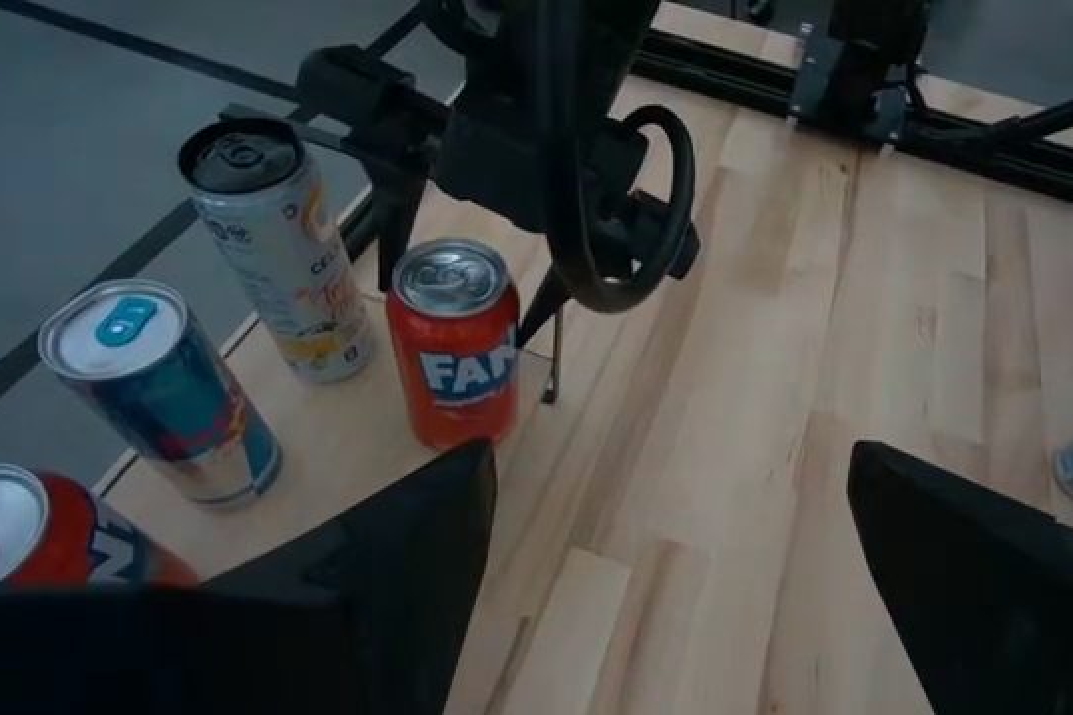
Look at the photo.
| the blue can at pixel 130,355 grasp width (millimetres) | 55 |
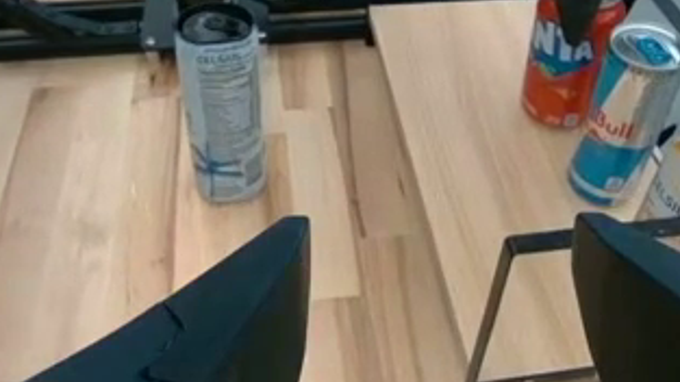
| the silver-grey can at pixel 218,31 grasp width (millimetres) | 52 |
